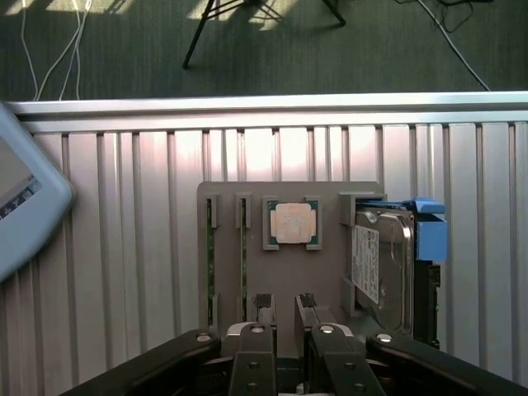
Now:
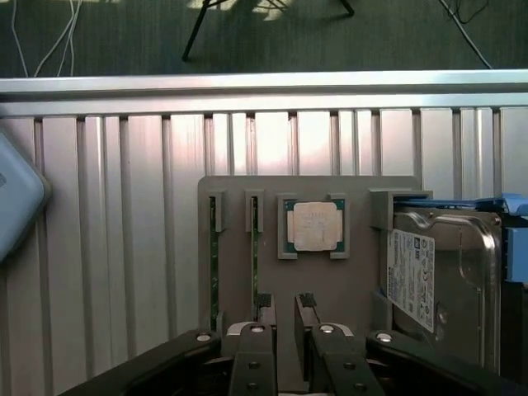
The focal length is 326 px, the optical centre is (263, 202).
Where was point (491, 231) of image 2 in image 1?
[408, 224]
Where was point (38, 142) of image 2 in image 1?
[65, 154]
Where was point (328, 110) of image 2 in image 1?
[305, 127]
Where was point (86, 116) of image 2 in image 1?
[104, 132]
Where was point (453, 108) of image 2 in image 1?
[409, 124]
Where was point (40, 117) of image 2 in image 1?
[67, 133]
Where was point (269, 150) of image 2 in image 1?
[256, 160]
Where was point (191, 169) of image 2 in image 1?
[192, 176]
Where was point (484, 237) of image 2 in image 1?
[404, 229]
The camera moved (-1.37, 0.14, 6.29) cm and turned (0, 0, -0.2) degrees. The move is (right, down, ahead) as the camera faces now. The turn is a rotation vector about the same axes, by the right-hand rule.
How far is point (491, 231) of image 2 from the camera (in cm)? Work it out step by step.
Match in image 1: (408, 224)
Lens distortion: small
With the camera's turn undone = (408, 224) rotated by (0, 0, 0.2) degrees = (408, 225)
Shift in x = 408 - 491 = -83 px
Pixels from centre = 408 - 263 = 145 px
Depth = (focal length * move right - pixels from centre * move ahead) / shift = (326 * (-1.37) - 145 * 6.29) / (-83) = (-446.62 - 912.05) / (-83) = -1358.67 / (-83) = 16.4 cm
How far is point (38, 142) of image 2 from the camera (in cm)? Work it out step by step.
Match in image 1: (65, 154)
Lens distortion: small
With the camera's turn undone = (65, 154) rotated by (0, 0, 0.2) degrees = (65, 153)
Shift in x = 65 - 38 = 27 px
Pixels from centre = 65 - 263 = -198 px
Depth = (focal length * move right - pixels from centre * move ahead) / shift = (326 * (-1.37) - (-198) * 6.29) / 27 = (-446.62 - (-1245.42)) / 27 = 798.8 / 27 = 29.6 cm
